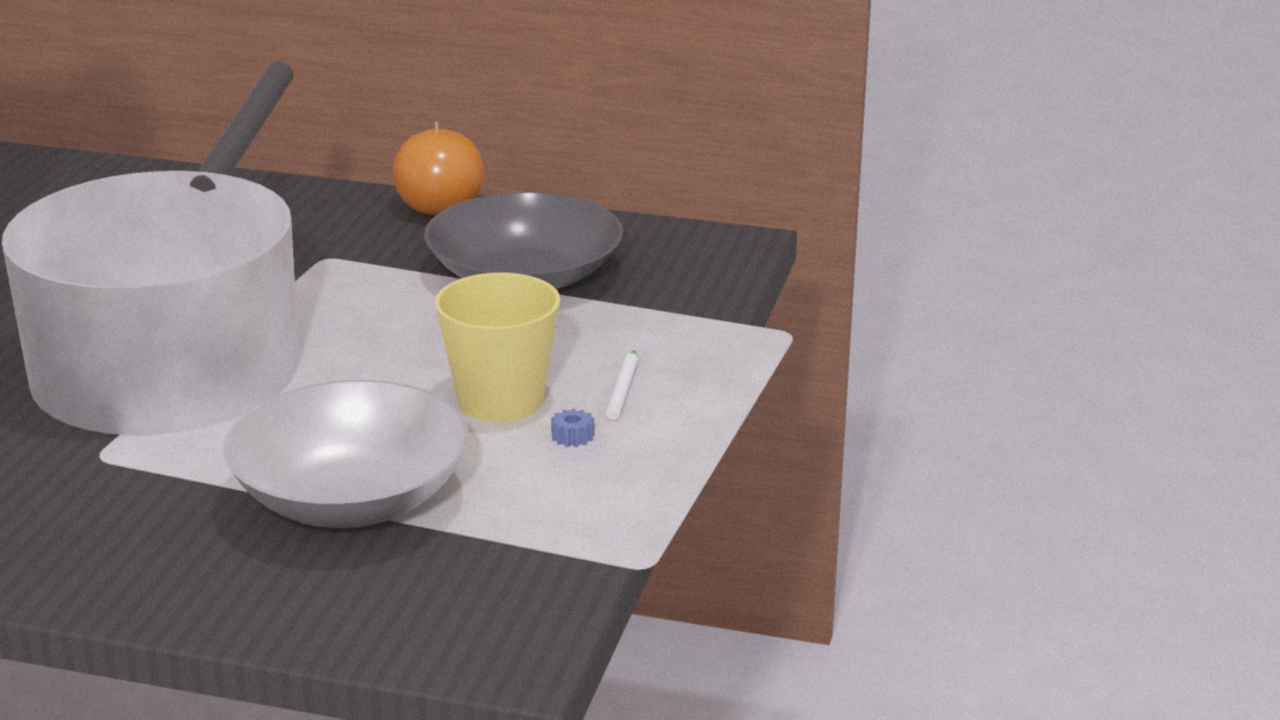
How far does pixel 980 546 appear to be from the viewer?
7.883ft

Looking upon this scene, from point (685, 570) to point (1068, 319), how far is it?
948 mm

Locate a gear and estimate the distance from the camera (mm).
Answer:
(572,428), 1382 mm

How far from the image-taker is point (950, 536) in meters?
2.421

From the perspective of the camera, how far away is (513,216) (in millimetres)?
1675

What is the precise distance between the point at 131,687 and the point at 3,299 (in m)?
0.698

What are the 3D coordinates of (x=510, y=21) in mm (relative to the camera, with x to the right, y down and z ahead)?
(-127, -333, 1981)

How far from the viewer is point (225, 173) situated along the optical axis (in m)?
1.529

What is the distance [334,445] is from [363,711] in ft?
0.837

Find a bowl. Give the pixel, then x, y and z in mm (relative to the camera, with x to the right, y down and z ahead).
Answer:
(346, 451), at (-199, 62, 1366)

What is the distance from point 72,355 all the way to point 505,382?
0.970 ft

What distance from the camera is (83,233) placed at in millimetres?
1506

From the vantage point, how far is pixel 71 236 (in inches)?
59.03

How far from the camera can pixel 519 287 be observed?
1.441 m

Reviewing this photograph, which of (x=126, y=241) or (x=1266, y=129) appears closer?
(x=126, y=241)

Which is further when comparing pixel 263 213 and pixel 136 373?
pixel 263 213

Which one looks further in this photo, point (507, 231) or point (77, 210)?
point (507, 231)

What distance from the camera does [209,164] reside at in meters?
1.524

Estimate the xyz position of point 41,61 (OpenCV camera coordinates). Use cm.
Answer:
(-63.7, -31.8, 214.3)
